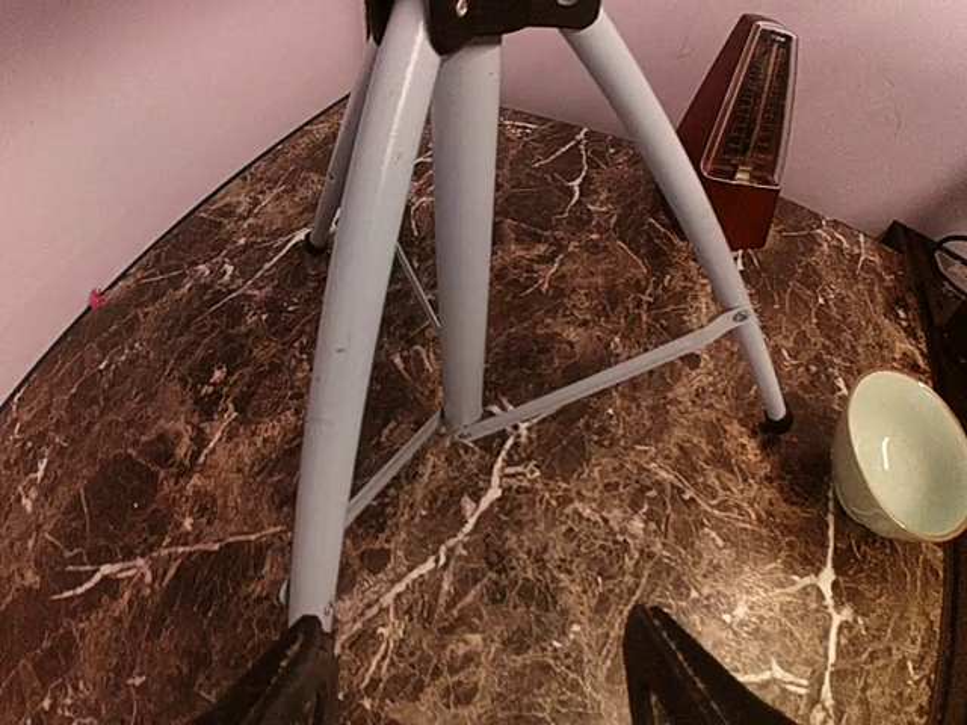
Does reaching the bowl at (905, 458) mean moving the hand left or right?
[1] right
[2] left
1
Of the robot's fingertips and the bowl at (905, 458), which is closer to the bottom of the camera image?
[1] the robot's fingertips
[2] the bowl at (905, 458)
1
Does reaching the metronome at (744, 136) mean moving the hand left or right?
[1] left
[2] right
2
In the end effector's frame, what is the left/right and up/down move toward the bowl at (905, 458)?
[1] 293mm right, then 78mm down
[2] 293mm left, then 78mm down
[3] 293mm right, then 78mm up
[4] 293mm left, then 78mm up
1
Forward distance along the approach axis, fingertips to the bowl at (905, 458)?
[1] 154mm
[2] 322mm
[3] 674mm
1
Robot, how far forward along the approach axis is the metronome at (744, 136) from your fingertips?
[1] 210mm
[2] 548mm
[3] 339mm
3
